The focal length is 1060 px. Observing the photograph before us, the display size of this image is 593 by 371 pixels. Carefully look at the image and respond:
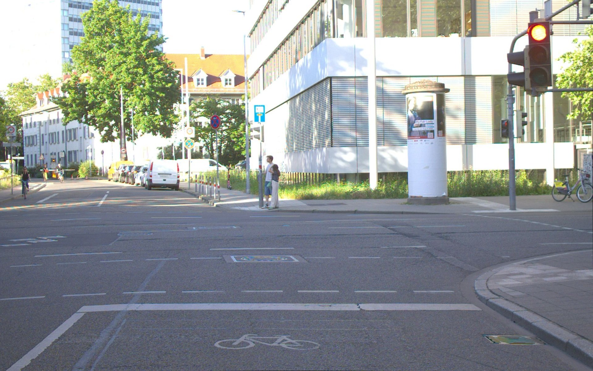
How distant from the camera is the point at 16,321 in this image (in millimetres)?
10692

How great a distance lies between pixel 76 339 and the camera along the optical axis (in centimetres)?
943

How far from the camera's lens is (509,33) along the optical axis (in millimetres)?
47816

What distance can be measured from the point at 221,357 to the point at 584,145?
42.1 meters

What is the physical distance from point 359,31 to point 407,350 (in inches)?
1569

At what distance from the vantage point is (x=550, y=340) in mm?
9663

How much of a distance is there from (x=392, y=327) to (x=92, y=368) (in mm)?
3310

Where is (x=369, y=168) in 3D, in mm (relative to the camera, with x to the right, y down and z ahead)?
(3321, -574, 47082)

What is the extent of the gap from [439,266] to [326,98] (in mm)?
35382

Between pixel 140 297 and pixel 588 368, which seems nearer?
pixel 588 368

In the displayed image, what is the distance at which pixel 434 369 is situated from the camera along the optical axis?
8207 mm

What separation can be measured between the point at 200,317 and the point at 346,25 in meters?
41.6

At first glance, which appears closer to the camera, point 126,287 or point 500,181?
point 126,287

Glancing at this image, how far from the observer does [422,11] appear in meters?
52.2

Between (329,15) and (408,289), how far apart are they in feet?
125

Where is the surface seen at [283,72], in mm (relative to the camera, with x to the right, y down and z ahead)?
(-719, -7380, 72252)

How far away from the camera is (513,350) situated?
29.8 feet

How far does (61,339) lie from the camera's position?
31.1 ft

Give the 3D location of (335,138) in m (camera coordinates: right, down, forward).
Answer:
(1.89, -1.97, 48.87)

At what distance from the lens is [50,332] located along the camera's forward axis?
32.8ft

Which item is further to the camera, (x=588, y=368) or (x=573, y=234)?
(x=573, y=234)

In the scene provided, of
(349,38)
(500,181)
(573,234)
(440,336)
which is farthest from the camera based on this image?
(349,38)

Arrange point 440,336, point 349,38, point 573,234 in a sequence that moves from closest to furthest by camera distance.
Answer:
point 440,336 → point 573,234 → point 349,38
